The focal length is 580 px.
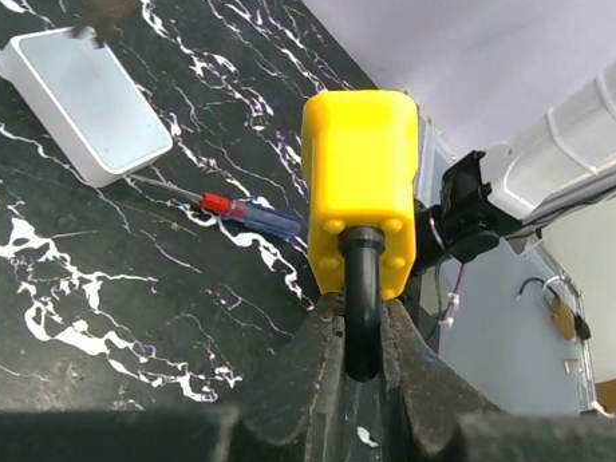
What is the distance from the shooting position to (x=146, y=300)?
0.398 meters

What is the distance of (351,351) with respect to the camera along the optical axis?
0.119 metres

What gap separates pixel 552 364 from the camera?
855 millimetres

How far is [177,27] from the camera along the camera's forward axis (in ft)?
1.751

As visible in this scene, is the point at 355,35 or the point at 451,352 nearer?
the point at 451,352

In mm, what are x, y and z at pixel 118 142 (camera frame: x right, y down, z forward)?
(-126, -59, 405)

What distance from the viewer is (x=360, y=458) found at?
48.4 centimetres

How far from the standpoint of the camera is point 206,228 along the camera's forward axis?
1.518ft

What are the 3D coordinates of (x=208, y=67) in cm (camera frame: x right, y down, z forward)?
(-8.9, -14.9, 54.3)

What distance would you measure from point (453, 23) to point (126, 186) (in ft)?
1.692

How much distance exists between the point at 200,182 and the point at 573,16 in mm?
538

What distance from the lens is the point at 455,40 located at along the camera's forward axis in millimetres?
764

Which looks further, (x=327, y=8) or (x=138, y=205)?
(x=327, y=8)

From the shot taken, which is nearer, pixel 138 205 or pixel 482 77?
pixel 138 205

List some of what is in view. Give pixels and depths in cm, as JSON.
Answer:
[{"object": "padlock", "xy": [356, 170], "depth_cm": 12.9}]

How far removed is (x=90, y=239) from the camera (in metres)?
0.388

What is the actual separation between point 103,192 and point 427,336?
1.239ft

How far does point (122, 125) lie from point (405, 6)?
0.473 m
